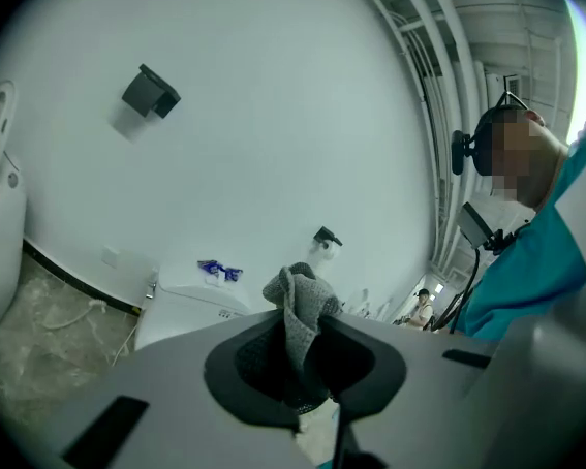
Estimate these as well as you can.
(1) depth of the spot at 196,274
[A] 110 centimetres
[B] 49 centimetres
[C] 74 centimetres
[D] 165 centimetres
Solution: B
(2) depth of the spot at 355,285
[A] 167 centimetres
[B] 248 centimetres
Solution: A
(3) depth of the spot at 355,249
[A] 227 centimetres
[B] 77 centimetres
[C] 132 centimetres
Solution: C
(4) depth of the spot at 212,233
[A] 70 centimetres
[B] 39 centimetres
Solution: A
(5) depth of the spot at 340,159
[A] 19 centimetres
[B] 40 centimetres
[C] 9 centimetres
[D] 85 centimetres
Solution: D
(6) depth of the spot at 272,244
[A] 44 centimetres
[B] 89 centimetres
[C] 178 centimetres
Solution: B
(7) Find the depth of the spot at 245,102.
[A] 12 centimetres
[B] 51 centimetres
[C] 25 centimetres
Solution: B
